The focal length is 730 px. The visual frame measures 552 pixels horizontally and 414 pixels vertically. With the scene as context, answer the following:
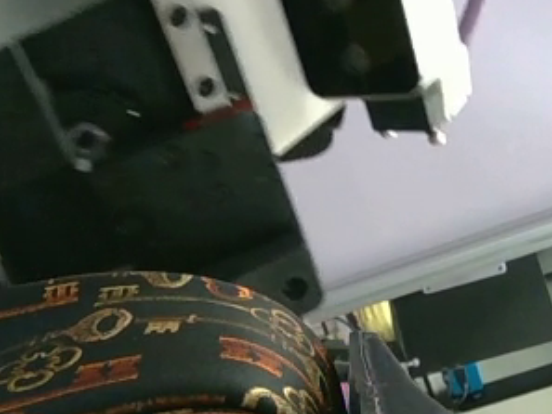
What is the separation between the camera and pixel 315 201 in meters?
0.779

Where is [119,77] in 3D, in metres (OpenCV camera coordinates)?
(-0.042, -0.035, 0.203)

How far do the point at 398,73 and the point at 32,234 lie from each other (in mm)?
115

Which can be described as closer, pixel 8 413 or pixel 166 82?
pixel 8 413

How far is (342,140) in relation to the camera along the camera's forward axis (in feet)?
2.425

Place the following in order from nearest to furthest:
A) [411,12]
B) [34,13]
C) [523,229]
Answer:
[34,13] < [411,12] < [523,229]

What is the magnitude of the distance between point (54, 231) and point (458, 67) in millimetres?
126

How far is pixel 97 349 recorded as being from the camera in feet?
0.330

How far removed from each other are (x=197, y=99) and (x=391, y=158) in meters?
0.570

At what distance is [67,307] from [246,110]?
0.102 metres

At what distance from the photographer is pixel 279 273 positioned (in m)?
0.207

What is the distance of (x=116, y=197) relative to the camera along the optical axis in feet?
0.676

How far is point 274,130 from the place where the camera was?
0.739 ft

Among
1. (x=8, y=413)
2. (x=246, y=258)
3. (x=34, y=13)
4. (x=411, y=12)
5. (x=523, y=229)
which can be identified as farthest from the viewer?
(x=523, y=229)

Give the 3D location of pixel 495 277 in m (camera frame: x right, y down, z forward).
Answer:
(0.297, 0.095, 0.965)

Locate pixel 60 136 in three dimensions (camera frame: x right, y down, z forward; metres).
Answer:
(-0.056, -0.018, 0.196)

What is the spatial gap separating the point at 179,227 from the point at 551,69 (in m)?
0.596

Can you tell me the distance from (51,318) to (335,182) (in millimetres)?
663

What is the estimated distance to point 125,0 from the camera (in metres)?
0.197

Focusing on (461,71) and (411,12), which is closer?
(411,12)

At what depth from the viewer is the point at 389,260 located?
820 mm

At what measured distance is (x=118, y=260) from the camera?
0.216 m
